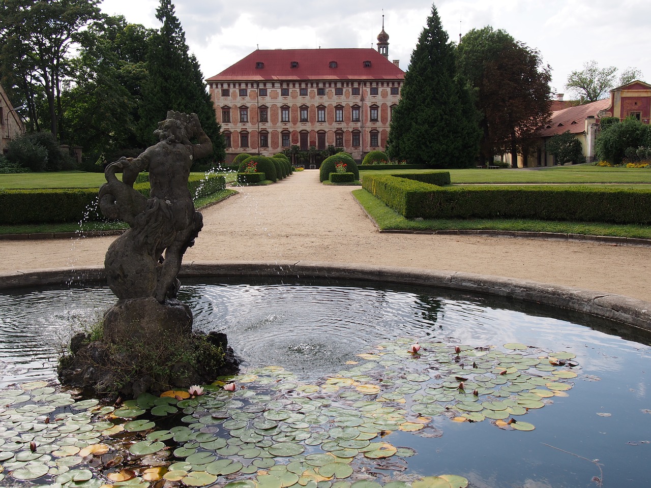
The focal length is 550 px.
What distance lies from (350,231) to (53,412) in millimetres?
8953

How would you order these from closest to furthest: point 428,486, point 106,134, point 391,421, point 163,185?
point 428,486
point 391,421
point 163,185
point 106,134

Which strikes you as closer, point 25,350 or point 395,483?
point 395,483

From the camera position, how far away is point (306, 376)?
4.16 metres

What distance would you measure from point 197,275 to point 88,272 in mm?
1390

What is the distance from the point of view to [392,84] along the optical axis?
6103 cm

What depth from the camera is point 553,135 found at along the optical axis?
4775 centimetres

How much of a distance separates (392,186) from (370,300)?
8.42m

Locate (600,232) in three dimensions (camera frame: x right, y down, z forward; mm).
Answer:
(5372, -223, 10758)

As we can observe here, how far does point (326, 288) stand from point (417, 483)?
13.7 feet

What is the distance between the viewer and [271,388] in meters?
3.93

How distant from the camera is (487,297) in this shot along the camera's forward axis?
251 inches

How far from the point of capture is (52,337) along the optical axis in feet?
16.5

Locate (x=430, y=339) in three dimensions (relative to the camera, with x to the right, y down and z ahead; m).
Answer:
(0.95, 0.87, 5.04)

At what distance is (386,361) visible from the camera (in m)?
4.48

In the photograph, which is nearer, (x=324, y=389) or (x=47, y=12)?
(x=324, y=389)

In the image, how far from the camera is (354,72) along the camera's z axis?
61.6 metres

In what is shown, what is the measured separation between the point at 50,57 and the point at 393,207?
33.3 metres

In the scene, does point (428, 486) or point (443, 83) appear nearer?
point (428, 486)

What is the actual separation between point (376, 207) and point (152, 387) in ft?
39.6

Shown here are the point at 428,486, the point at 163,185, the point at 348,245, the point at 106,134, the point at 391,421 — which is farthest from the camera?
the point at 106,134

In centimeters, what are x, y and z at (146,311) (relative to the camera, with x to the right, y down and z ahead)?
(-137, 52, 421)

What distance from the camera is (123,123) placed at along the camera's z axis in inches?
1580
